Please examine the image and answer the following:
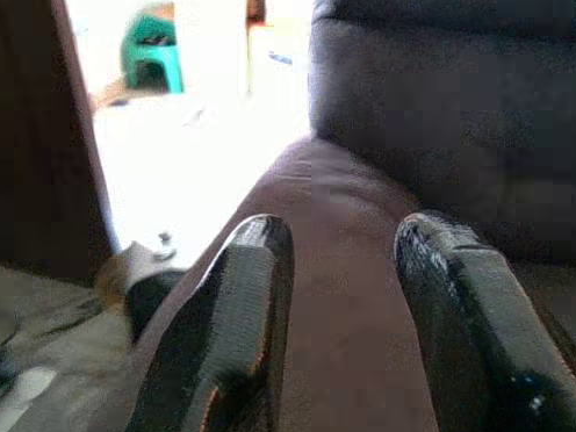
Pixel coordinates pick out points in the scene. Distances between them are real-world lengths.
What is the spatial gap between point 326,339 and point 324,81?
42.3 cm

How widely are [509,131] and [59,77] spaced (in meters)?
0.832

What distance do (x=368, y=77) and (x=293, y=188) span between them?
19.9 cm

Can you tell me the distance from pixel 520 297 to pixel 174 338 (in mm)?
48

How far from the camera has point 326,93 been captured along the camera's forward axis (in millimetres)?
675

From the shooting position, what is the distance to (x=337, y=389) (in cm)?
33.6

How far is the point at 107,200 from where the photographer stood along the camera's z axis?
3.619 ft

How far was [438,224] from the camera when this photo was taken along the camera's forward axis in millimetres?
89

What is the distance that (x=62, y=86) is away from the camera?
95.5cm

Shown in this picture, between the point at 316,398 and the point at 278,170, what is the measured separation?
0.367m

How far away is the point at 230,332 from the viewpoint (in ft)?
0.203

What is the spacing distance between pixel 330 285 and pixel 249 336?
0.362m

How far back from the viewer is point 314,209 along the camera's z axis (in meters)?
0.530

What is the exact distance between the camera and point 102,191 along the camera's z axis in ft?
3.561

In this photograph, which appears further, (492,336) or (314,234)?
(314,234)

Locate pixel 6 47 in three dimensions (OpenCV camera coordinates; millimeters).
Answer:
(-553, -333, 947)

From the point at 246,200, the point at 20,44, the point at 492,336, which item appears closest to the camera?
the point at 492,336

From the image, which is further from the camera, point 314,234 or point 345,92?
point 345,92

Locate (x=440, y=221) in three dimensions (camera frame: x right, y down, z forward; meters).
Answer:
(0.030, 0.001, 0.090)

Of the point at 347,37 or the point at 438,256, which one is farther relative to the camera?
the point at 347,37

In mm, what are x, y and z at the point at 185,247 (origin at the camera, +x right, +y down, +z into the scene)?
(-217, 66, 1023)

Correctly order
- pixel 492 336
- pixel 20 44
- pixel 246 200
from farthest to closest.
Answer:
pixel 20 44, pixel 246 200, pixel 492 336

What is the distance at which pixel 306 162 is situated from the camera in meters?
0.647
